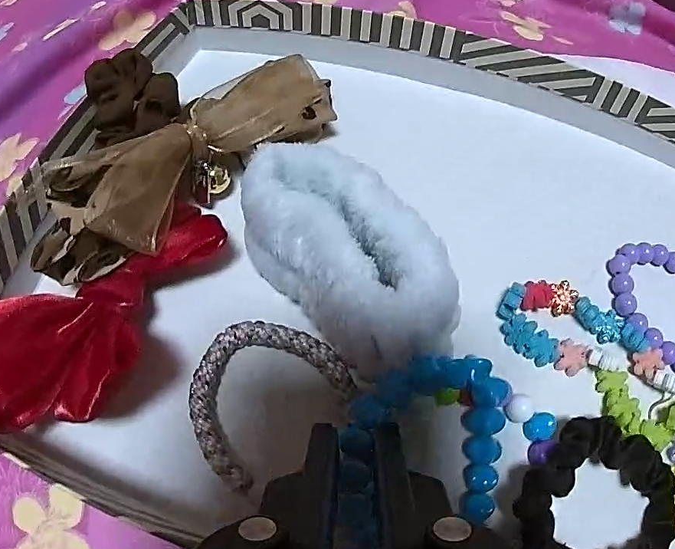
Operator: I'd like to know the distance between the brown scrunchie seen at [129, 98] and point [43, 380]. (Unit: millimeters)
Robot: Somewhere around 114 mm.
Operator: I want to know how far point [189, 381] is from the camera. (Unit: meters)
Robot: Estimated at 0.149 m.
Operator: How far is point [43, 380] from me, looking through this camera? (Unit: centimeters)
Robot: Maybe 12.4 cm.
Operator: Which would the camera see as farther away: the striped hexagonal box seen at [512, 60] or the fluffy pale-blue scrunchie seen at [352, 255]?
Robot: The striped hexagonal box is the more distant one.
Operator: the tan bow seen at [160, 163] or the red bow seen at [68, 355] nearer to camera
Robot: That would be the red bow.
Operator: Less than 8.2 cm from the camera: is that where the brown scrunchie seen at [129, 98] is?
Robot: no
